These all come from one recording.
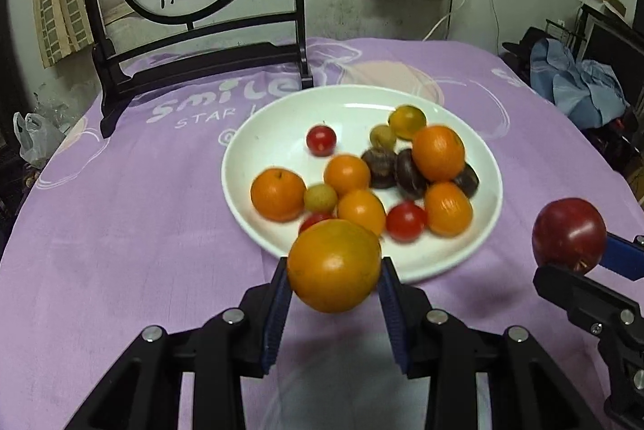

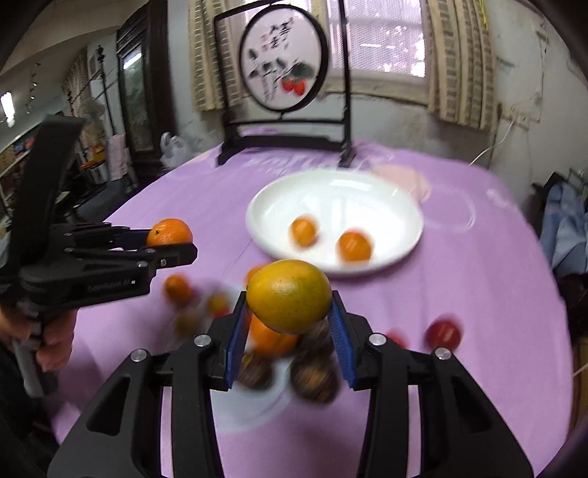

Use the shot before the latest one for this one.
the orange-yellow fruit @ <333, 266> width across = 3.6 cm
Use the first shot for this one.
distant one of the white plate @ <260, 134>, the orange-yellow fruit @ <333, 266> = The white plate
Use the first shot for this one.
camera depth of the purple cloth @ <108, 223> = 21.5 cm
